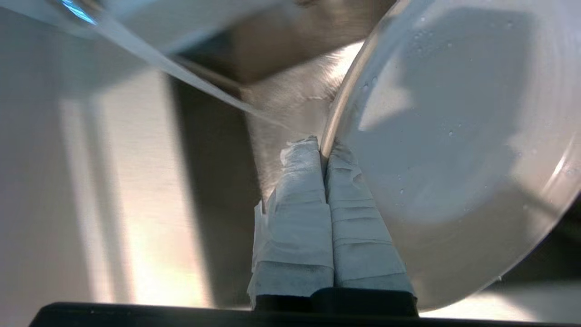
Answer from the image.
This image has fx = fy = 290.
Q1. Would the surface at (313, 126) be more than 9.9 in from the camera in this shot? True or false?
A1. True

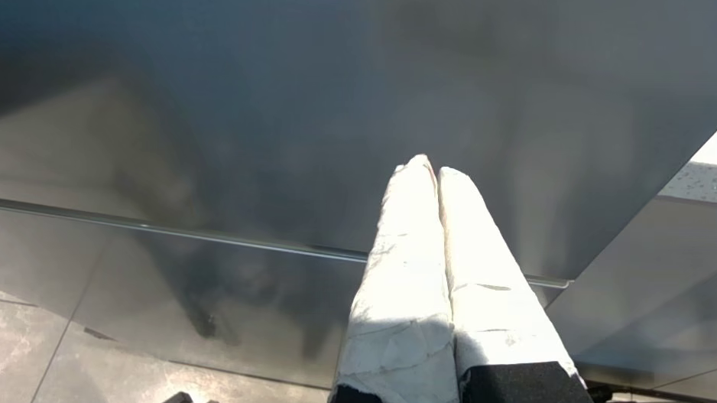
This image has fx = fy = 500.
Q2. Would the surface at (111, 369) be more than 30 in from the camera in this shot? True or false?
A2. True

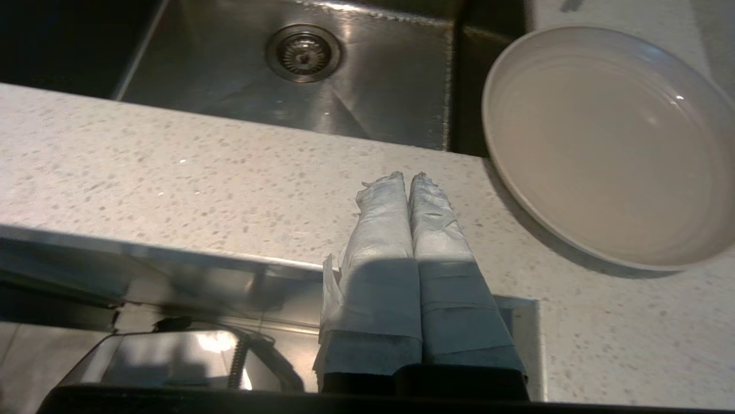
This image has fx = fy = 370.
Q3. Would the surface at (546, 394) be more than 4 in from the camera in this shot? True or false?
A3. True

